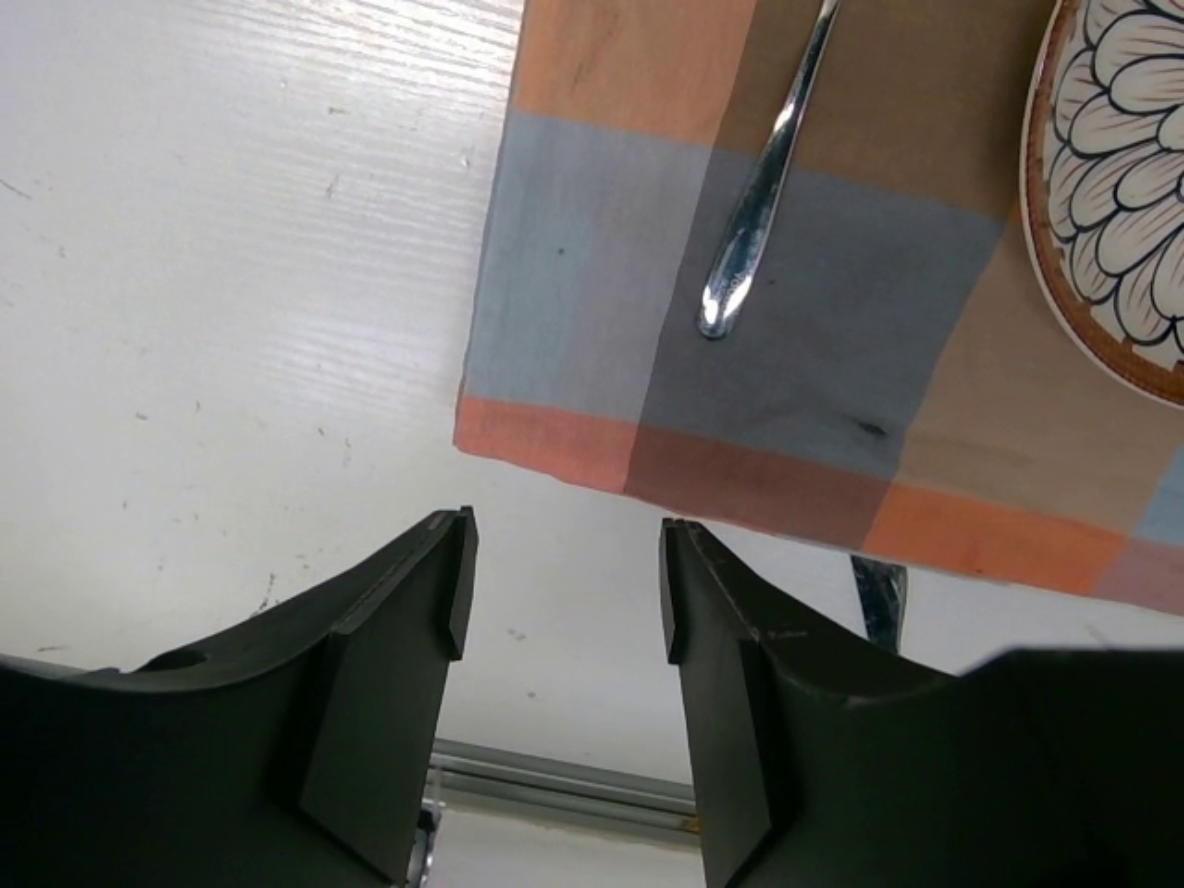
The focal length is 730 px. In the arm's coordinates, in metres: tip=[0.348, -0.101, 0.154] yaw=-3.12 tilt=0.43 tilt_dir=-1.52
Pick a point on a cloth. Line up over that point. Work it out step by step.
Cloth: pixel (898, 406)
Where the gripper would land: (583, 338)
Offset right in the picture ≈ 0.121 m
Offset up in the picture ≈ -0.024 m
Picture right, in the arm's axes = (cos(yaw), sin(yaw)) = (cos(-3.12), sin(-3.12)) = (-1.000, -0.022)
Picture up, in the arm's axes = (-sin(yaw), cos(yaw)) = (0.022, -1.000)
Move = offset right · picture right + offset up · picture up = 0.121 · (-1.000, -0.022) + (-0.024) · (0.022, -1.000) = (-0.122, 0.021) m
Target = tip + move = (0.348, -0.101) + (-0.122, 0.021) = (0.226, -0.080) m
Distance to move = √((-0.122)² + 0.021²) = 0.124 m
Lined up to begin with (within 0.02 m)? 0.124 ≥ 0.02, so no
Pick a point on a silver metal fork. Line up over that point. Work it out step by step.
Silver metal fork: pixel (746, 235)
Where the gripper would land: (583, 338)
Offset right in the picture ≈ 0.057 m
Offset up in the picture ≈ 0.038 m
Picture right, in the arm's axes = (cos(yaw), sin(yaw)) = (cos(-3.12), sin(-3.12)) = (-1.000, -0.022)
Picture up, in the arm's axes = (-sin(yaw), cos(yaw)) = (0.022, -1.000)
Move = offset right · picture right + offset up · picture up = 0.057 · (-1.000, -0.022) + 0.038 · (0.022, -1.000) = (-0.056, -0.039) m
Target = tip + move = (0.348, -0.101) + (-0.056, -0.039) = (0.292, -0.140) m
Distance to move = √((-0.056)² + (-0.039)²) = 0.068 m
Lined up to begin with (within 0.02 m)? 0.068 ≥ 0.02, so no
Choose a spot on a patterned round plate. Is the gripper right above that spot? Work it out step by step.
Patterned round plate: pixel (1103, 128)
Where the gripper would land: (583, 338)
Offset right in the picture ≈ 0.164 m
Offset up in the picture ≈ 0.073 m
Picture right, in the arm's axes = (cos(yaw), sin(yaw)) = (cos(-3.12), sin(-3.12)) = (-1.000, -0.022)
Picture up, in the arm's axes = (-sin(yaw), cos(yaw)) = (0.022, -1.000)
Move = offset right · picture right + offset up · picture up = 0.164 · (-1.000, -0.022) + 0.073 · (0.022, -1.000) = (-0.162, -0.077) m
Target = tip + move = (0.348, -0.101) + (-0.162, -0.077) = (0.186, -0.178) m
Distance to move = √((-0.162)² + (-0.077)²) = 0.179 m
Lined up (within 0.02 m)? 0.179 ≥ 0.02, so no
